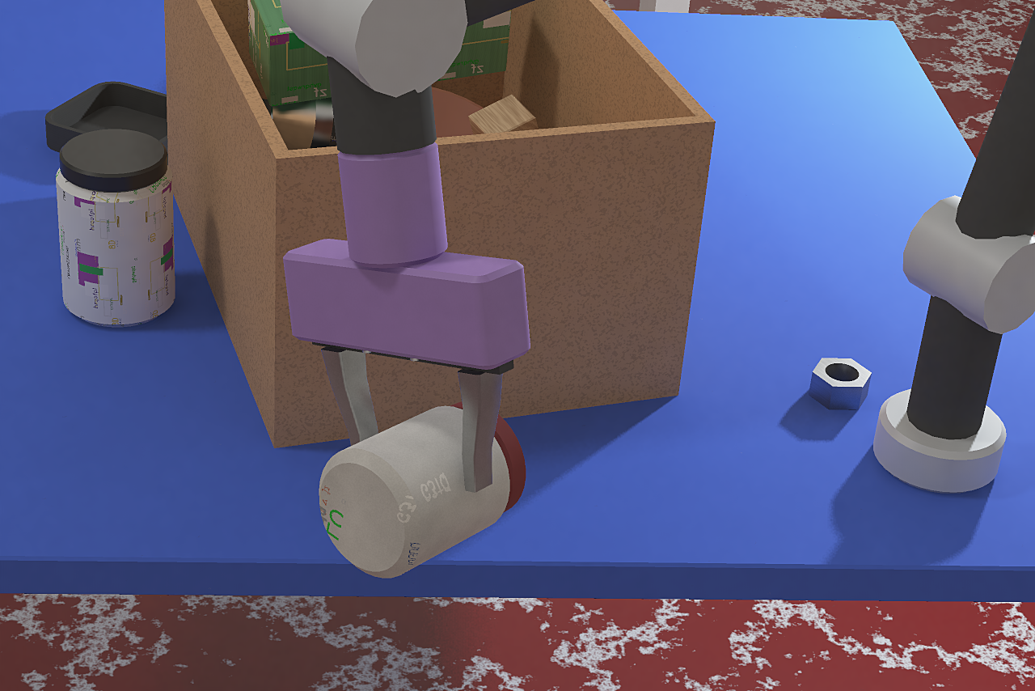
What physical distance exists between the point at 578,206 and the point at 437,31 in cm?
35.1

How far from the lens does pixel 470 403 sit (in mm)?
1022

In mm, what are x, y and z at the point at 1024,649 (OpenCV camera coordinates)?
(586, 351, 2275)

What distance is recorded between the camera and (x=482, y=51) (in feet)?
5.09

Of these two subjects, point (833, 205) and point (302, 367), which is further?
point (833, 205)

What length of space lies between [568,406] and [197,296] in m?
0.31

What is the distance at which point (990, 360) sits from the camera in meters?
1.32

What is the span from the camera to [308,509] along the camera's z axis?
128.8 cm

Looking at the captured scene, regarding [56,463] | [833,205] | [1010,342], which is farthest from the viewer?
[833,205]

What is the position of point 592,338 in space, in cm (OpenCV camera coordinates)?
(5.3, -0.5, 138.3)

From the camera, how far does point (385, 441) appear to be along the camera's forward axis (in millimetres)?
1041

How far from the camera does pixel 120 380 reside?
4.596ft

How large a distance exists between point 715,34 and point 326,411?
0.84m

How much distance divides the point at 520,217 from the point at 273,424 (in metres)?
0.22

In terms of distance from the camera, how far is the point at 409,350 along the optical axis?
3.362 feet

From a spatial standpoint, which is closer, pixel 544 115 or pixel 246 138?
pixel 246 138

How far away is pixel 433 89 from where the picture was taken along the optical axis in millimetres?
1527
